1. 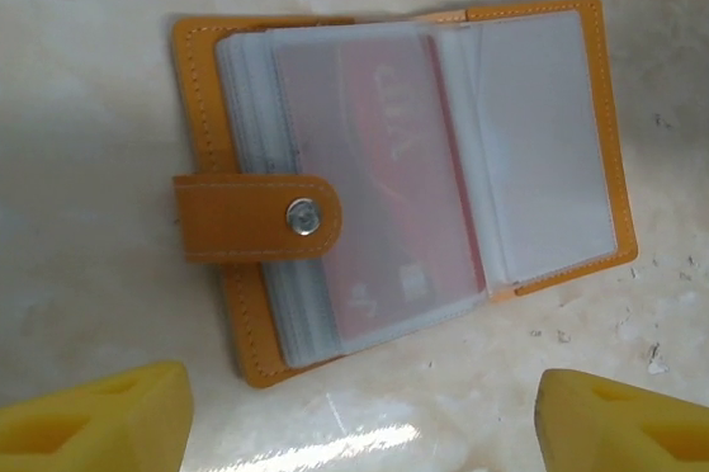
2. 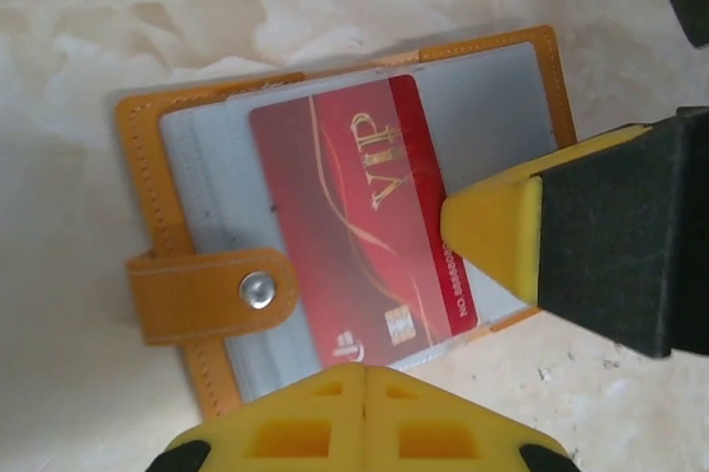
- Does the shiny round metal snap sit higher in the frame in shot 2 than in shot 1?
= no
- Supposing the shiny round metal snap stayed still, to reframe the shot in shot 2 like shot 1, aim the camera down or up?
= down
